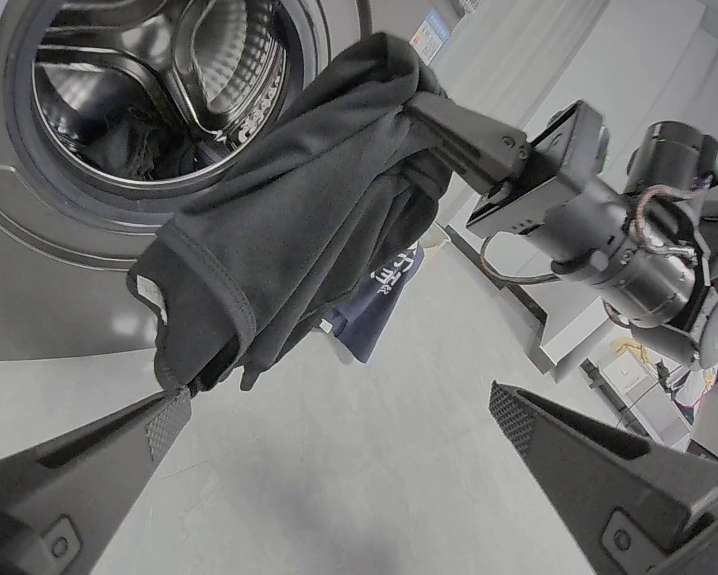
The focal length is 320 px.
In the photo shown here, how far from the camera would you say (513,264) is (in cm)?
237.6

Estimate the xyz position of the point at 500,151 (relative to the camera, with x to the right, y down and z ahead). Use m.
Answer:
(0.070, -0.064, 0.138)

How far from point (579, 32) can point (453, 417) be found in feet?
8.531

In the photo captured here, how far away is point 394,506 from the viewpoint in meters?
0.620

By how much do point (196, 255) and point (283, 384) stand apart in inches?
23.10

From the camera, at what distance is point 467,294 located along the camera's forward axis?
1.883 metres

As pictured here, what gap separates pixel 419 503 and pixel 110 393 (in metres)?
0.659

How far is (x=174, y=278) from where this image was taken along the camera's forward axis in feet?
0.507

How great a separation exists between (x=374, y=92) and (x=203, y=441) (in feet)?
1.881

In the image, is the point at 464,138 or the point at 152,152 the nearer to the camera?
the point at 464,138

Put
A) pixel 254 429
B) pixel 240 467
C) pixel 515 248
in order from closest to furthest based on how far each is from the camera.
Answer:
pixel 240 467 → pixel 254 429 → pixel 515 248

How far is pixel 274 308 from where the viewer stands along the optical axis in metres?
0.164

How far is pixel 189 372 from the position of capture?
16.3 cm

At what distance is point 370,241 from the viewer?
19.2 centimetres

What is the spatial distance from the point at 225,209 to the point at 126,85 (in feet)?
1.605

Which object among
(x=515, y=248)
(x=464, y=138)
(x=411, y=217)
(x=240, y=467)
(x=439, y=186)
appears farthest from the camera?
(x=515, y=248)

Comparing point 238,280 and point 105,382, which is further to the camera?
point 105,382

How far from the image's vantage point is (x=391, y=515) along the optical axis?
59.9 centimetres

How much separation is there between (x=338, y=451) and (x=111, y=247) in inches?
22.42

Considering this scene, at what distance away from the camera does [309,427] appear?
64.5 centimetres

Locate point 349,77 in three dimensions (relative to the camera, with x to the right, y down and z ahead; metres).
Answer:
(-0.004, -0.109, 0.142)

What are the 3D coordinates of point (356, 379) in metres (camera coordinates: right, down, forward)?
(-0.004, 0.242, 0.827)

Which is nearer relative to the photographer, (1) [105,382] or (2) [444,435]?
(1) [105,382]
